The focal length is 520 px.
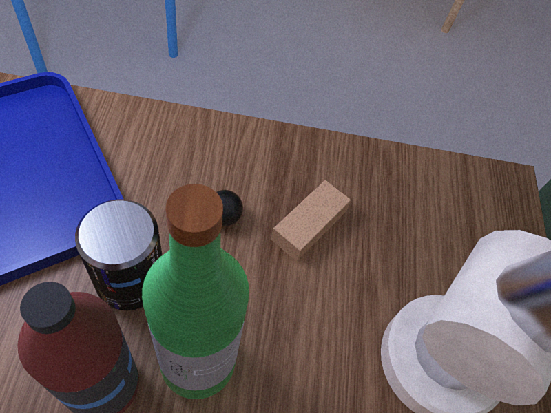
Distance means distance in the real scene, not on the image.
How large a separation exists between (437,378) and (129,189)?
1.315 feet

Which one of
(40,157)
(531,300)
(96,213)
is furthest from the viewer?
(40,157)

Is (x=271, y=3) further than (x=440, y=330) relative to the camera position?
Yes

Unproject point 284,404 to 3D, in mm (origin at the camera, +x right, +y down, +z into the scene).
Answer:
(9, 198, 515)

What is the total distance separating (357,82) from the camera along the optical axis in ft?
5.329

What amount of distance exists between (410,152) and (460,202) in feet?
0.314

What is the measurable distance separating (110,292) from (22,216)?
167 millimetres

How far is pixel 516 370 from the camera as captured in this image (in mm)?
382

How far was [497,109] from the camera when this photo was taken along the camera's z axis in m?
1.638

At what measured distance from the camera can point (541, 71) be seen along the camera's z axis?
1.762 meters

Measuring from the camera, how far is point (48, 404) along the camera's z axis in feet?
1.605

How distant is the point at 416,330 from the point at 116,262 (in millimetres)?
308

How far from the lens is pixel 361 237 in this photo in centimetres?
62.8

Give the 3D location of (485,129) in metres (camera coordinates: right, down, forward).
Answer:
(0.646, -0.236, 1.586)

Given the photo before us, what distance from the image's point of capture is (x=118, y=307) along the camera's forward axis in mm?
534

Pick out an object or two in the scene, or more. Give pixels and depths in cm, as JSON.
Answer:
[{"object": "can", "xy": [118, 250], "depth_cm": 46.1}, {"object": "bottle", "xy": [195, 297], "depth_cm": 32.6}, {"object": "box", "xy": [310, 219], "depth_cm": 59.8}]

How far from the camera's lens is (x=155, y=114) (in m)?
0.688

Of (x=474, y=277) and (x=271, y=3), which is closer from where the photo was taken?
(x=474, y=277)
